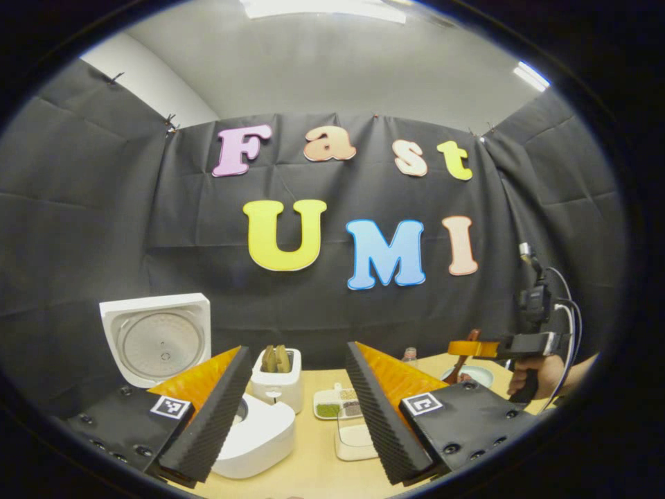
Question: Is point (483, 265) more distant from the camera than 1.6 m?
Answer: No

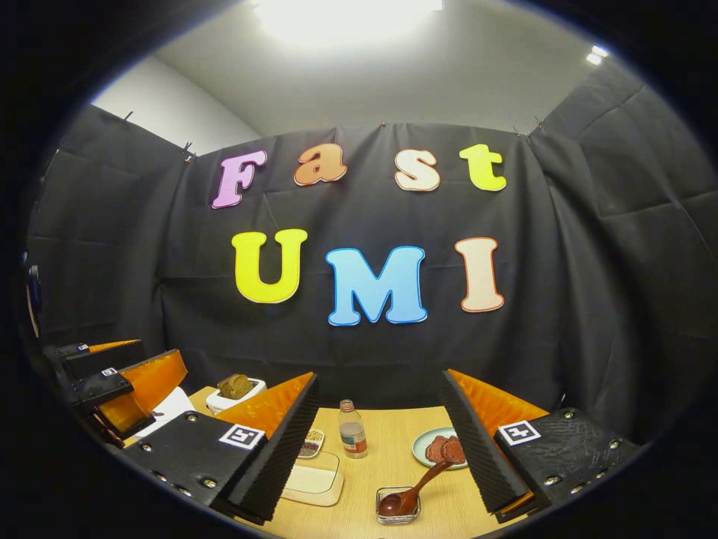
Question: Is point (338, 107) more distant from the camera than 0.7 m?
Answer: Yes

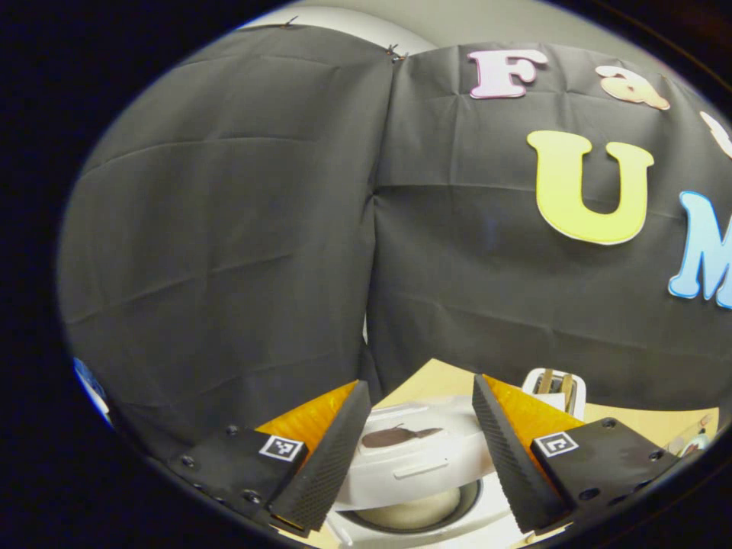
Question: Is point (474, 239) more distant from the camera than 0.3 m?
Answer: Yes

